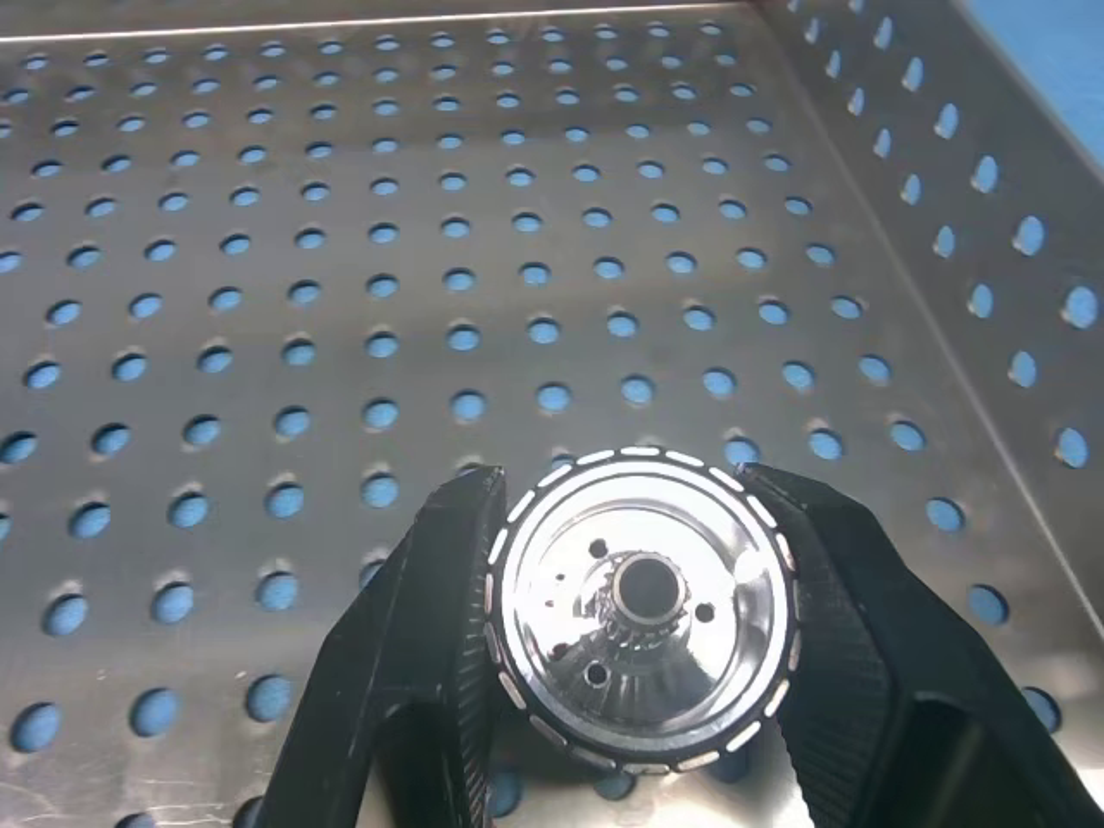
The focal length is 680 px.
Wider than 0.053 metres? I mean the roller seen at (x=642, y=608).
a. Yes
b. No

b.

